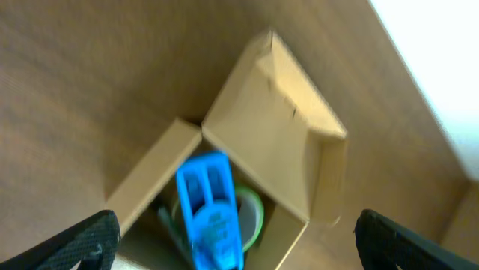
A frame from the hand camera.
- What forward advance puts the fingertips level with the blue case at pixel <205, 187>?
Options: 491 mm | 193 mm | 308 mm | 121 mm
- 121 mm
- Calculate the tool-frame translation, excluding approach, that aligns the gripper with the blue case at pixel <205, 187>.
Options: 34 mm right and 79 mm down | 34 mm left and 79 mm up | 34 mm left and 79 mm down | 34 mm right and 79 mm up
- 34 mm left and 79 mm down
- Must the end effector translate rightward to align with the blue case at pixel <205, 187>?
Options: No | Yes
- No
